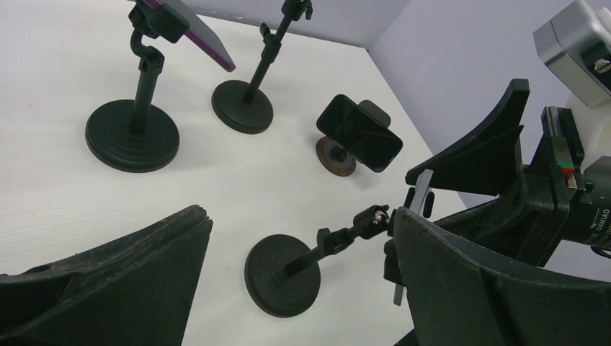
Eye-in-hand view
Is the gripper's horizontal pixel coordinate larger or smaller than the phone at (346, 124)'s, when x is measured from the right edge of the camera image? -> Larger
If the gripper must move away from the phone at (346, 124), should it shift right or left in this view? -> Left
